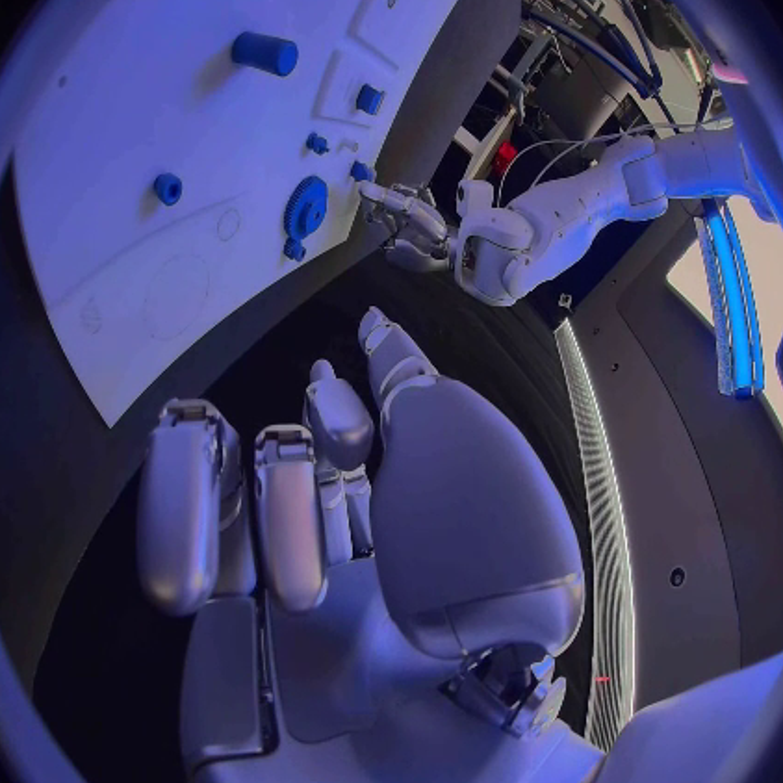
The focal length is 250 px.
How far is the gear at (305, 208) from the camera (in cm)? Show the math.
Real size ≈ 5.9 cm
Endpoints: (291, 238), (320, 179)
Size in the image = sqrt((320 - 291)^2 + (238 - 179)^2) = 66 px
Depth = focal length * real size / size in the image = 250 * 5.9 / 66 = 22.3 cm
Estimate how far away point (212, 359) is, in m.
0.25
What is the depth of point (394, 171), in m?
0.38
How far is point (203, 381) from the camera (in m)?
0.25
